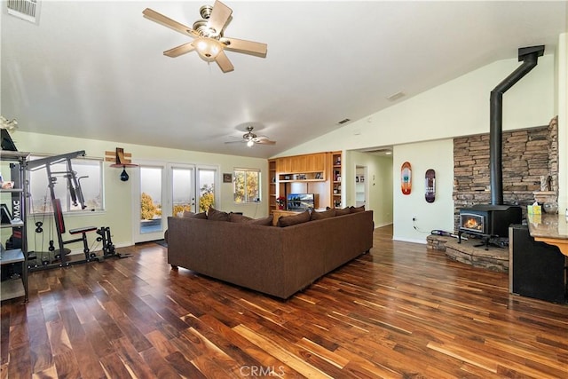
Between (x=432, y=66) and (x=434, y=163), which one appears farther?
(x=434, y=163)

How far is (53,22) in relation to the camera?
2416mm

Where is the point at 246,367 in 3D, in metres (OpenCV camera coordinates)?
(-0.27, 1.26, 1.78)

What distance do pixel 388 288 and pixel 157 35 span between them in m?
3.97

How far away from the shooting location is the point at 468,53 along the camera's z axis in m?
4.04

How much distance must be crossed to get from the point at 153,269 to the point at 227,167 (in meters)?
4.14

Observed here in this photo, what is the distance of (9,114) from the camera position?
3.79m

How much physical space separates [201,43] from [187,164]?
499 centimetres

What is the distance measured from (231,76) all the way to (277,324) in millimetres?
3282

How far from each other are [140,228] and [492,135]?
741cm

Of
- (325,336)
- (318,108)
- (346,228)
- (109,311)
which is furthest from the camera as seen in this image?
(318,108)

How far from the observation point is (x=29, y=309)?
2.66m

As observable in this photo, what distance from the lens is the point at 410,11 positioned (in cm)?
288

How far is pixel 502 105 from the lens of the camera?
4.45 meters

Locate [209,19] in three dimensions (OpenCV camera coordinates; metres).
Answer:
(-0.59, -1.34, 1.99)

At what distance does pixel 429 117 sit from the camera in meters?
5.27

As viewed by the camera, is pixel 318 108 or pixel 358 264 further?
pixel 318 108

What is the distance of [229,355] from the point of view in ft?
6.26

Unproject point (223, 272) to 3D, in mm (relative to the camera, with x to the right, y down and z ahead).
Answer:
(-795, 1090, 3271)

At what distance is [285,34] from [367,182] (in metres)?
5.58

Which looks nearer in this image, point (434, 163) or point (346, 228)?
point (346, 228)

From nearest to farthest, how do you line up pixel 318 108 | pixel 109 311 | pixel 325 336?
pixel 325 336 < pixel 109 311 < pixel 318 108

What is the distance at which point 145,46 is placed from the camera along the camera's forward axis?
286cm
